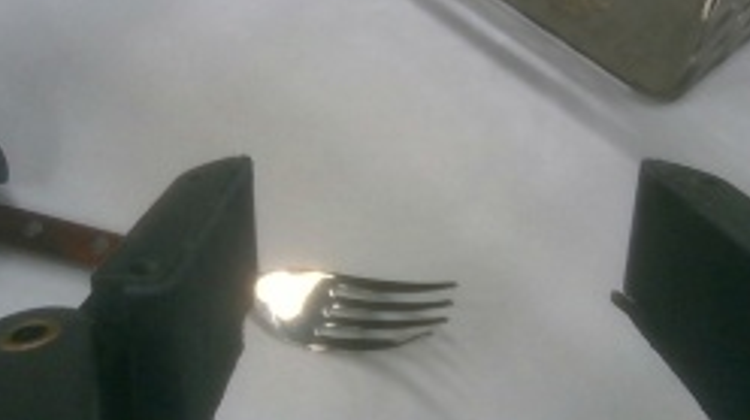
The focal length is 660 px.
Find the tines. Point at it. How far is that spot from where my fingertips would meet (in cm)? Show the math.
Where the fingertips would meet: pixel (435, 196), depth ≈ 11.2 cm
Tines: pixel (355, 309), depth ≈ 19.7 cm
Ahead = object depth - fingertip depth = 19.7 - 11.2 = 8.5 cm
Right of the fingertips ≈ -1.7 cm
Down from the fingertips ≈ 3.9 cm
Total distance = √(ahead² + right² + down²) = √(8.5² + (-1.7)² + 3.9²) = 9.5 cm
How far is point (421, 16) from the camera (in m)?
0.270
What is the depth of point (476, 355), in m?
0.185
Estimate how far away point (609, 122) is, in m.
0.227
